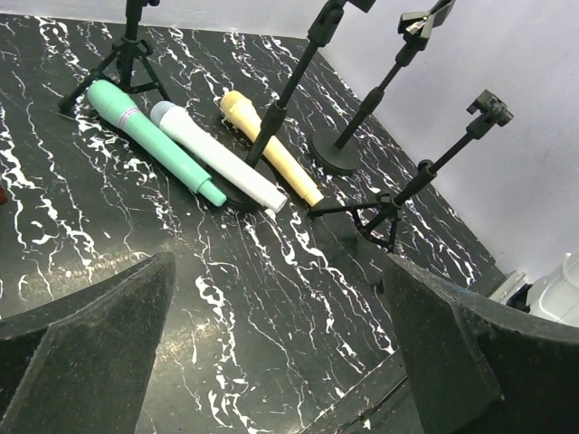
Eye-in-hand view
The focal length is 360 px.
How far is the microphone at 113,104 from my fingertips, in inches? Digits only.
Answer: 16.7
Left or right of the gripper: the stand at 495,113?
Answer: right
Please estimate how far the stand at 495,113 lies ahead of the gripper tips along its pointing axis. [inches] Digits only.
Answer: 10.0
